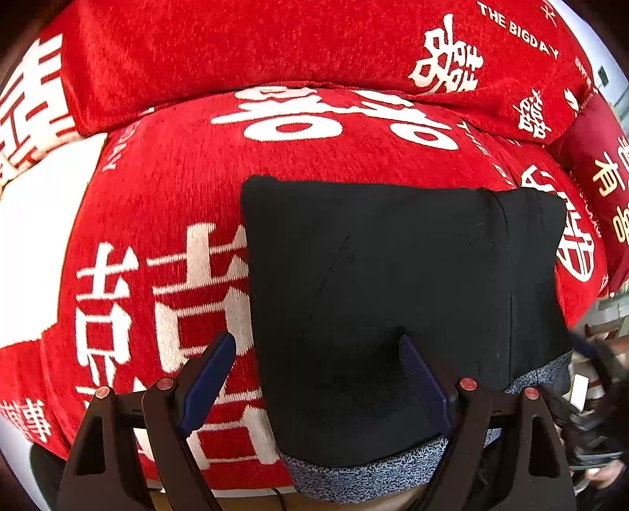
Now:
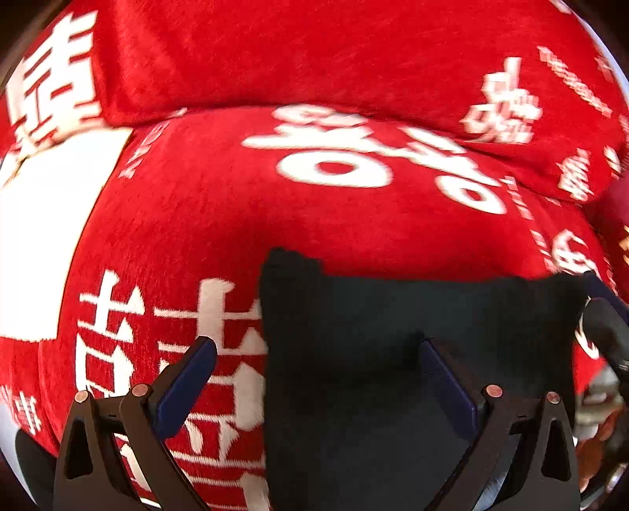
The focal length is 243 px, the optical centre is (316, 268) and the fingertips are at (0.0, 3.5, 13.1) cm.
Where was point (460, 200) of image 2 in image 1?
[413, 140]
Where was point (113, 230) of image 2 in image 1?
[104, 211]
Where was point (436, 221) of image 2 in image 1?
[392, 157]
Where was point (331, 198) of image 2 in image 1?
[293, 149]
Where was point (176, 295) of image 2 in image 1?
[166, 244]
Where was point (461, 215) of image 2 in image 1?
[416, 152]
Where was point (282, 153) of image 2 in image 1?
[246, 123]
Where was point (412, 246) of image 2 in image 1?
[371, 178]
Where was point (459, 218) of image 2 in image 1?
[414, 154]
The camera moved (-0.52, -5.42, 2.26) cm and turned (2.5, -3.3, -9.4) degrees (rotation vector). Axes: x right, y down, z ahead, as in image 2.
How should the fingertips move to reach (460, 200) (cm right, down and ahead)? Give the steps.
In image 1: (413, 140)
Lens distortion: too large to triangulate
Estimated depth ≈ 27.0 cm
Right of the camera ≈ 18.9 cm
Down from the camera ≈ -8.9 cm
From the fingertips = (right, down, depth) − fingertips = (18.9, -8.9, 27.0) − (0.0, 3.5, 13.1) = (18.9, -12.4, 13.9) cm
Would the fingertips close on that exact spot? no
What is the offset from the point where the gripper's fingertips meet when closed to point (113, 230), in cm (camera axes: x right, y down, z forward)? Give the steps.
In image 1: (104, 211)
Lens distortion: too large to triangulate
Estimated depth ≈ 18.7 cm
Right of the camera ≈ -21.2 cm
Down from the camera ≈ -3.9 cm
From the fingertips = (right, down, depth) − fingertips = (-21.2, -3.9, 18.7) − (0.0, 3.5, 13.1) = (-21.2, -7.4, 5.6) cm
Would the fingertips close on that exact spot? no
